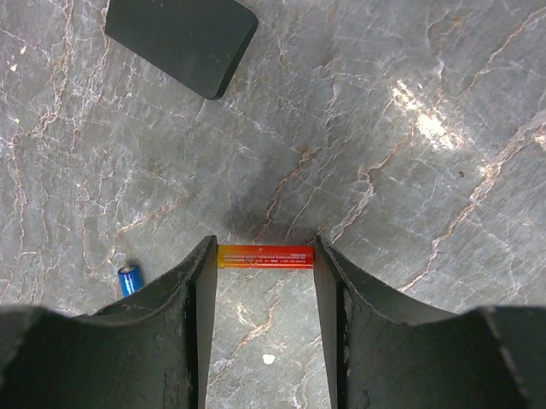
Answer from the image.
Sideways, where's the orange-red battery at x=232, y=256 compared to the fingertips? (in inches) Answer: left: 0.6 in
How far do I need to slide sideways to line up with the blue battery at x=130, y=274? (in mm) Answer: left: 71 mm
